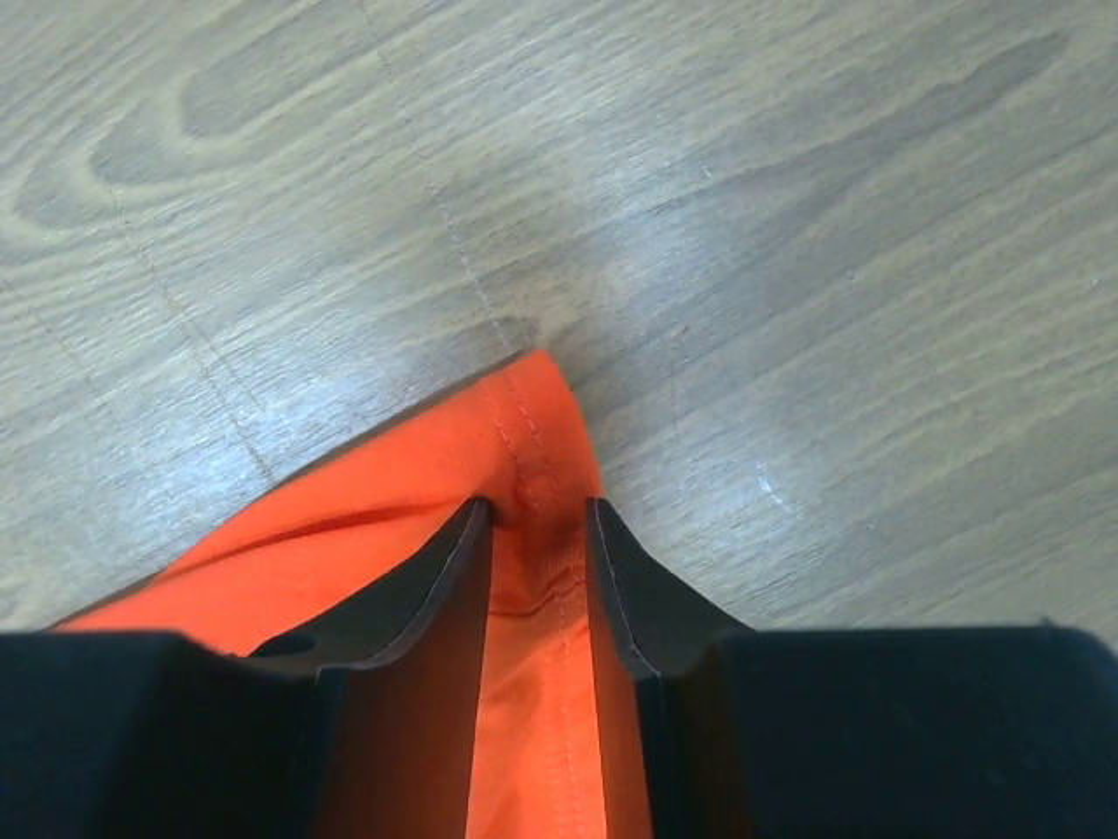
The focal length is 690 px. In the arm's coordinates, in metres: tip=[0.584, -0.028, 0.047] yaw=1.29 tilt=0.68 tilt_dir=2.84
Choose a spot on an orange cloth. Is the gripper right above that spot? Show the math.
Orange cloth: at (507, 441)
Going straight down, the gripper lands at: (538, 486)
Offset right in the picture ≈ -0.007 m
Offset up in the picture ≈ 0.011 m
Picture right, in the arm's axes = (cos(yaw), sin(yaw)) = (cos(1.29), sin(1.29)) = (0.277, 0.961)
Picture up, in the arm's axes = (-sin(yaw), cos(yaw)) = (-0.961, 0.277)
Move = offset right · picture right + offset up · picture up = -0.007 · (0.277, 0.961) + 0.011 · (-0.961, 0.277) = (-0.013, -0.004) m
Goal = tip + move = (0.584, -0.028) + (-0.013, -0.004) = (0.571, -0.032) m
Length of the move = √((-0.013)² + (-0.004)²) = 0.014 m
Lined up (within 0.02 m)? 0.014 < 0.02, so yes
